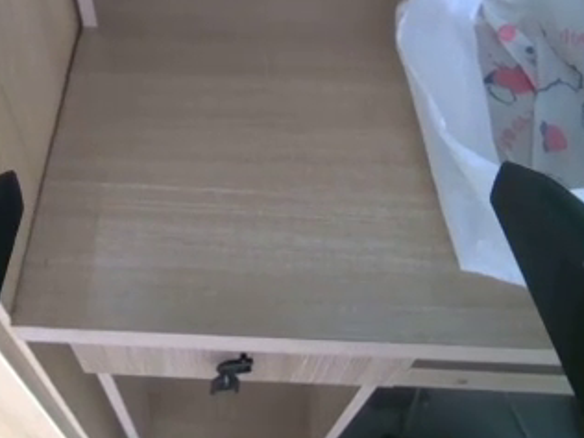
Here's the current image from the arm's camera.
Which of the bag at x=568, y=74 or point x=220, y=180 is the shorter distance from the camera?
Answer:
Point x=220, y=180.
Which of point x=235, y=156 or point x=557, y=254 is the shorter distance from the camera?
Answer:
Point x=557, y=254.
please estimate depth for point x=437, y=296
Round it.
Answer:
Around 47 centimetres.
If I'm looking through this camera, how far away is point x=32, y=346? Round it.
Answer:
Around 46 centimetres.
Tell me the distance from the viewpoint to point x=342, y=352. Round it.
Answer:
Around 45 centimetres.
